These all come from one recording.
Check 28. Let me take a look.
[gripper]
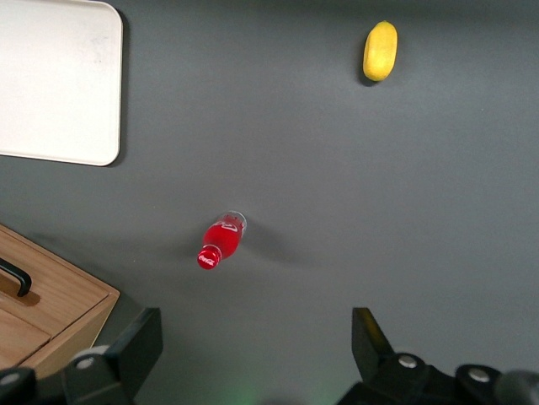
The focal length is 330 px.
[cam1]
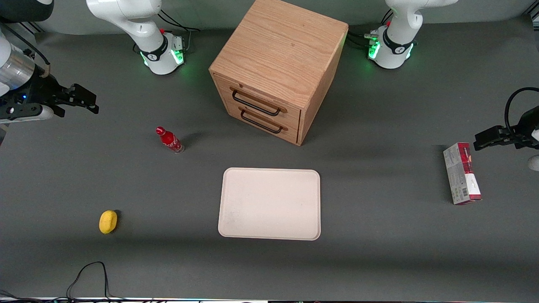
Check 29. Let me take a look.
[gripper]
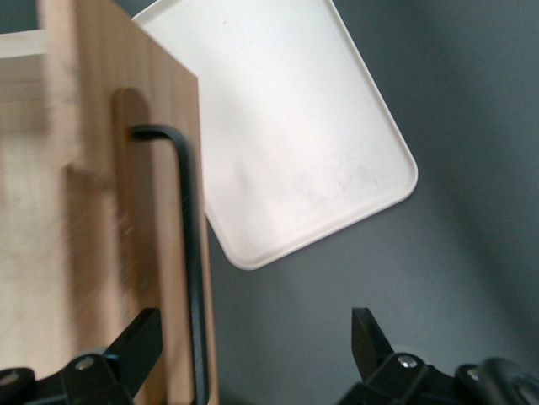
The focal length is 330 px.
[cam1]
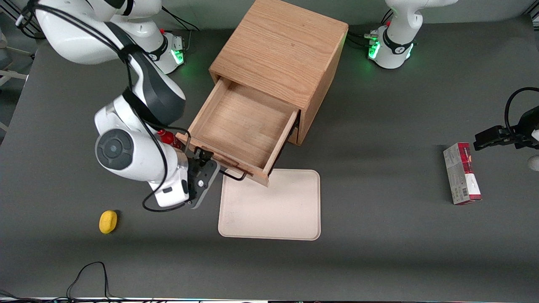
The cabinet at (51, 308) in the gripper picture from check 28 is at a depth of 509 millimeters.
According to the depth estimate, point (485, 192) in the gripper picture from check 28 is 568 millimeters from the camera.
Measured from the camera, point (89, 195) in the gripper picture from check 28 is 597 millimeters away.
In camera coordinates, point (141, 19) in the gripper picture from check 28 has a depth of 541 millimeters.
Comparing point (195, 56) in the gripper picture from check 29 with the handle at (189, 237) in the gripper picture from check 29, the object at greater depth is point (195, 56) in the gripper picture from check 29.
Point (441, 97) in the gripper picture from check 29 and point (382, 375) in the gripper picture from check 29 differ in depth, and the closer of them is point (382, 375) in the gripper picture from check 29.
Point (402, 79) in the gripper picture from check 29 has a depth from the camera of 407 millimeters.
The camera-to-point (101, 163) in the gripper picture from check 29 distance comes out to 143 millimeters.
